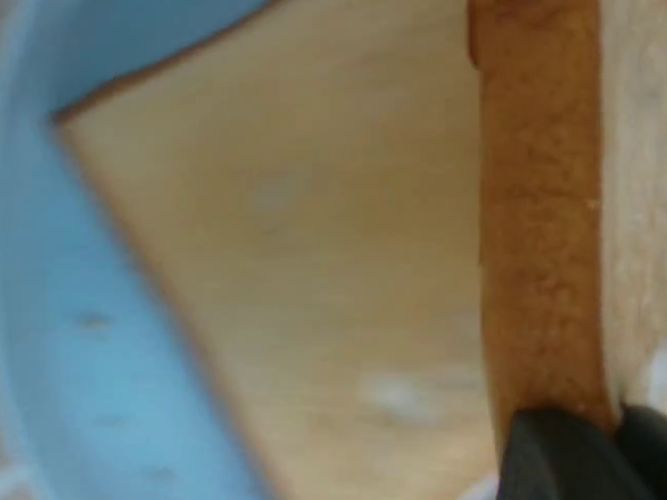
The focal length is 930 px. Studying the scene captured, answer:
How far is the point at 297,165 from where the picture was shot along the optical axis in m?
0.176

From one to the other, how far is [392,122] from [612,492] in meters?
0.096

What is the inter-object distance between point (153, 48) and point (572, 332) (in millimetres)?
94

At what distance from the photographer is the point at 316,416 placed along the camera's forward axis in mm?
187

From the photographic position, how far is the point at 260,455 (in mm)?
190

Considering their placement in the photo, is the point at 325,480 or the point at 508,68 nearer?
the point at 508,68

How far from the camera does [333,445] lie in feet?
0.621

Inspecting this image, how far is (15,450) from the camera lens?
6.88 inches

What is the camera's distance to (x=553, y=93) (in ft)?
0.363

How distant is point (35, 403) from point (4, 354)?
1.1cm

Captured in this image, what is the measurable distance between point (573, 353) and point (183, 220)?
0.083 meters

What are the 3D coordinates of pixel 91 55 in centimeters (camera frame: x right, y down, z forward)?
(-4.3, -3.5, 16.3)

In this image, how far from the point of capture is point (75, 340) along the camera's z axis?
174 millimetres

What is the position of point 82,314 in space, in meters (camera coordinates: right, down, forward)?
(-0.048, 0.012, 0.175)

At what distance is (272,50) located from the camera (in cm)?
17.2

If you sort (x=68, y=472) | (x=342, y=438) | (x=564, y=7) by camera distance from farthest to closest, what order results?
(x=342, y=438) > (x=68, y=472) > (x=564, y=7)

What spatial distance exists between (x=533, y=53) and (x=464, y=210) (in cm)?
7.9

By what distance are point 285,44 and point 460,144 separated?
0.130ft

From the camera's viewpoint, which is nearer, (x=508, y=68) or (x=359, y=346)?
(x=508, y=68)

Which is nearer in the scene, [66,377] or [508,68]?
[508,68]

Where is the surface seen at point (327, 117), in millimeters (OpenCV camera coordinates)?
(-1, -25, 177)

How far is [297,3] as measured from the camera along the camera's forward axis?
173mm

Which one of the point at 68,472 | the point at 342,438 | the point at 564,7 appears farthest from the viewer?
the point at 342,438
